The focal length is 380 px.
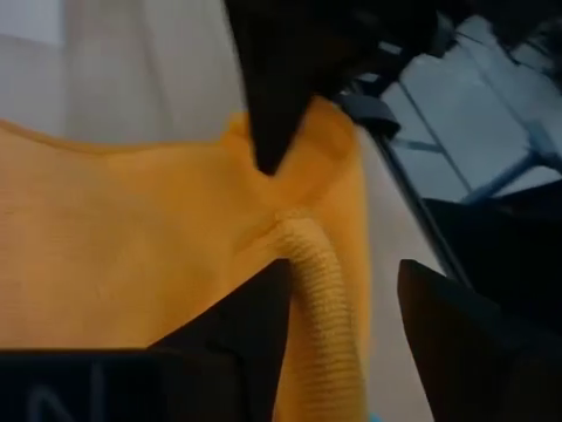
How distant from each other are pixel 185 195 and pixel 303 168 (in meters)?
0.054

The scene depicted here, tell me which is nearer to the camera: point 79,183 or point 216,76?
point 79,183

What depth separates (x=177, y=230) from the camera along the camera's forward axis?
0.161 metres

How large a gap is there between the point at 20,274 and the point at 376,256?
0.162 metres

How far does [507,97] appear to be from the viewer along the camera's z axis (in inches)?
137.87

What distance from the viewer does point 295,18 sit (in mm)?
138

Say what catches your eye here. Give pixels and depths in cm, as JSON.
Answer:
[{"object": "orange towel", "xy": [115, 235], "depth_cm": 14.8}]

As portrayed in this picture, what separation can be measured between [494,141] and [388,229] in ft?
10.548

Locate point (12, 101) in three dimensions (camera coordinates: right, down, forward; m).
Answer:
(-0.111, -0.046, 0.168)

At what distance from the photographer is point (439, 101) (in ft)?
9.331

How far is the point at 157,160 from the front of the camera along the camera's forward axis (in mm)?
176

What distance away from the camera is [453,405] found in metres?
0.073

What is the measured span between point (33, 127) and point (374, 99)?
9.38 inches

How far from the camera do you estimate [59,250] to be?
0.137 meters

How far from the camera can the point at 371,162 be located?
10.54 inches

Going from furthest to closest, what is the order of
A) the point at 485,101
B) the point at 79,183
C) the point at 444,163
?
the point at 485,101 → the point at 444,163 → the point at 79,183

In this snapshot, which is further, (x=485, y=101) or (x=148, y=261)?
(x=485, y=101)

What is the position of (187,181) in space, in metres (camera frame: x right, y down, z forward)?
(-0.041, -0.013, 0.176)
